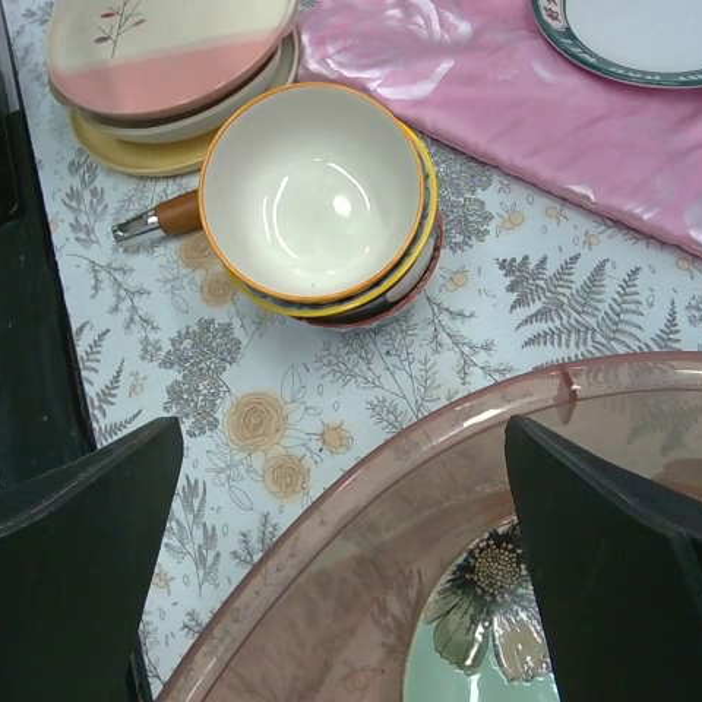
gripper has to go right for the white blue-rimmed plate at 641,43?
Yep.
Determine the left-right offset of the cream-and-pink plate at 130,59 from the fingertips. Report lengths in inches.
7in to the left.
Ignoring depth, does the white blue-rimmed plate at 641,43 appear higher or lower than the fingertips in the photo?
Higher.
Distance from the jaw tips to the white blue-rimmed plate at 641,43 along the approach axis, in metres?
0.36m.
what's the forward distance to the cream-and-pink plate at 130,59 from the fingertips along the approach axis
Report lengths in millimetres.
378mm.
